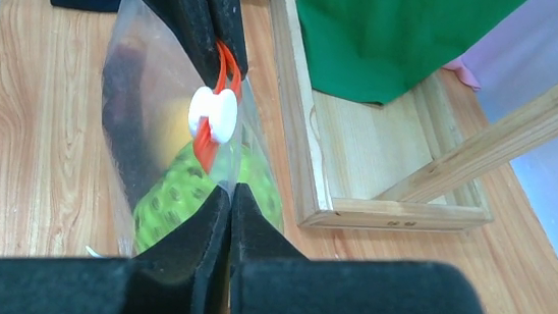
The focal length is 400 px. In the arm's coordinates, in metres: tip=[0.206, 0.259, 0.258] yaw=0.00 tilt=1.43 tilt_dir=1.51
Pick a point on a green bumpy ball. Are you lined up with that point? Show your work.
Green bumpy ball: at (177, 196)
Where the gripper would land, going straight down: (140, 300)
Offset right in the image ~ -0.015 m, after correcting for the viewing angle (in raw pixels, the point is right of the landing spot)
Offset up in the image ~ 0.008 m
Image right, in the arm's axes = (cos(yaw), sin(yaw)) = (cos(0.00), sin(0.00)) = (1.000, 0.000)
Image up, in the arm's axes = (-sin(yaw), cos(yaw)) = (0.000, 1.000)
Move = offset right * image right + offset up * image up = -0.015 * (1.000, 0.000) + 0.008 * (0.000, 1.000) = (-0.015, 0.008) m
Goal = tip + move = (0.206, 0.259) + (-0.015, 0.008) = (0.191, 0.267) m
Length of the move = sqrt((-0.015)**2 + 0.008**2) = 0.017 m
Lined up (within 0.02 m)? 0.017 < 0.02, so yes
